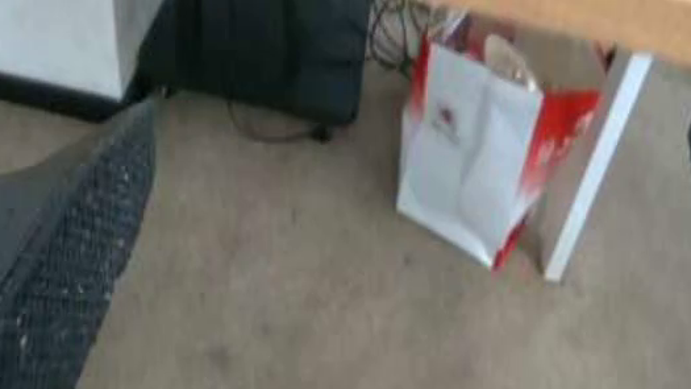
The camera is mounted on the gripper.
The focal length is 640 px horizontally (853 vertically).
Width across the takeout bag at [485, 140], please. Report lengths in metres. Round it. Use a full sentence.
The estimated width of the takeout bag at [485, 140] is 0.26 m.
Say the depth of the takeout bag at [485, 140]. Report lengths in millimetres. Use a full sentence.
The camera is separated from the takeout bag at [485, 140] by 1067 mm.
